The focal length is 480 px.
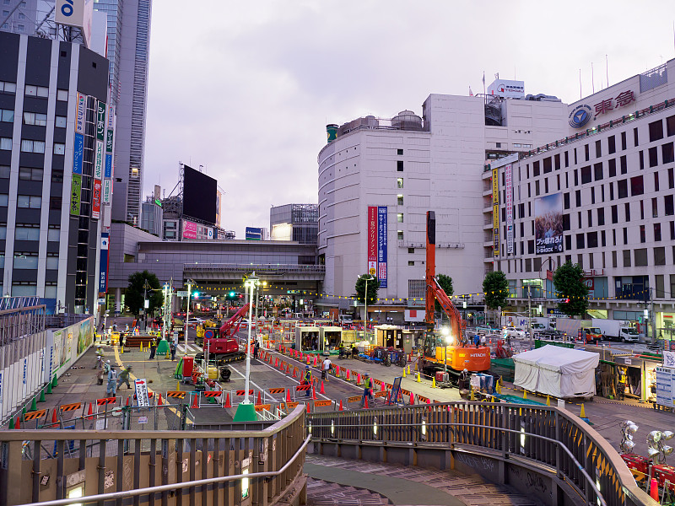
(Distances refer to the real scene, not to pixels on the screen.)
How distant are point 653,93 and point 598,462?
268 ft

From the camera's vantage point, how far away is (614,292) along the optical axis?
65.8m

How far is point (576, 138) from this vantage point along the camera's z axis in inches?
2881

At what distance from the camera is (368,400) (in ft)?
77.9

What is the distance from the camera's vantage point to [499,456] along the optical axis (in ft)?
29.2

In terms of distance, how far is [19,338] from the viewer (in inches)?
755

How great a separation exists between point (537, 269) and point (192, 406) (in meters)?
70.0

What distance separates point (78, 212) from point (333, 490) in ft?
201

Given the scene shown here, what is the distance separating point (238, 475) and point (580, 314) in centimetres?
6675

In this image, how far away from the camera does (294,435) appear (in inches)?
296

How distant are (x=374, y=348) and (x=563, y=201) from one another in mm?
47986

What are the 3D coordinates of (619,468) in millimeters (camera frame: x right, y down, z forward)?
(2562, 1957, 4328)

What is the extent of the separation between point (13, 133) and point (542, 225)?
7620cm

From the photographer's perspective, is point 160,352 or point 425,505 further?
point 160,352

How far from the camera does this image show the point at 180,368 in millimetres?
30594

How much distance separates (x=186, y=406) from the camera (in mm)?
13234

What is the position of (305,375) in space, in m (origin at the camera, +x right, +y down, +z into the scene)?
(-2.10, 7.93, 30.80)

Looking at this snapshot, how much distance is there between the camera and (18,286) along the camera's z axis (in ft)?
190

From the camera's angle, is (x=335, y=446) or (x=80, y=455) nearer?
(x=80, y=455)

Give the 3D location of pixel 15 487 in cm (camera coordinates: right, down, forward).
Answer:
(-260, 189, 385)

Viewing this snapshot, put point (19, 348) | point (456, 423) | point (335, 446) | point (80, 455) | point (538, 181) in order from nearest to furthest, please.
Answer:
point (80, 455) → point (456, 423) → point (335, 446) → point (19, 348) → point (538, 181)

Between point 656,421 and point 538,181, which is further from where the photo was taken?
point 538,181

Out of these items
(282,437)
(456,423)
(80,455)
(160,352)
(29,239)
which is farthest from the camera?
(29,239)
